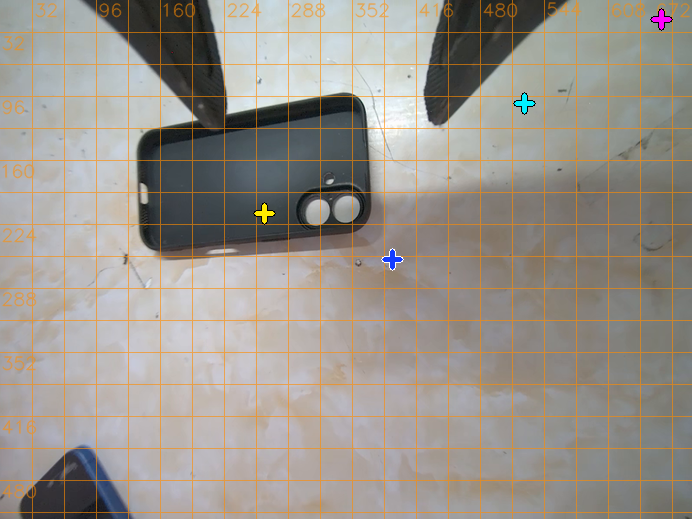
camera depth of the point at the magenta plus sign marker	6.1 in.
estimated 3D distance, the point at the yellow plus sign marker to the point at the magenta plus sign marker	8.6 in.
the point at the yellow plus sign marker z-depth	6.9 in.
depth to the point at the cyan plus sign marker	6.4 in.
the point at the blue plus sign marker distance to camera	6.6 in.
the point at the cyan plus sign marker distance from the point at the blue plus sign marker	4.0 in.
